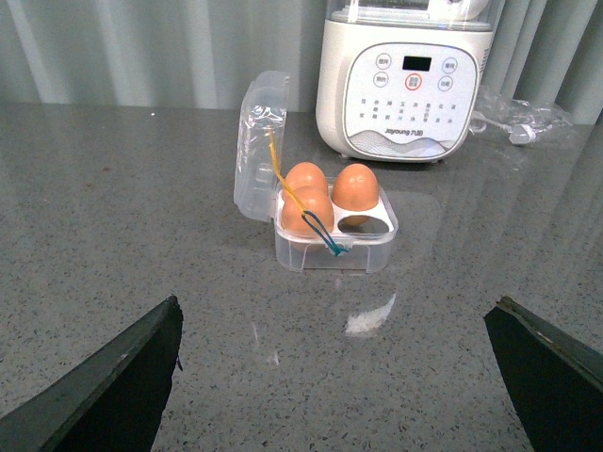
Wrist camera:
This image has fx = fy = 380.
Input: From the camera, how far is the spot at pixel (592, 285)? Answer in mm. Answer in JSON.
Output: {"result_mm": 312}
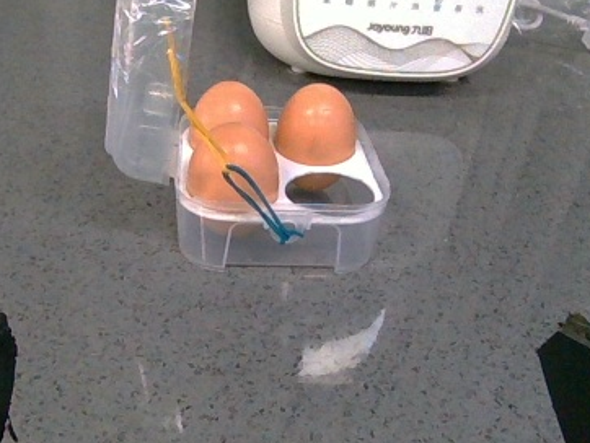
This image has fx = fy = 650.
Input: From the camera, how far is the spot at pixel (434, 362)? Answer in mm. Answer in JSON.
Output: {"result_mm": 275}
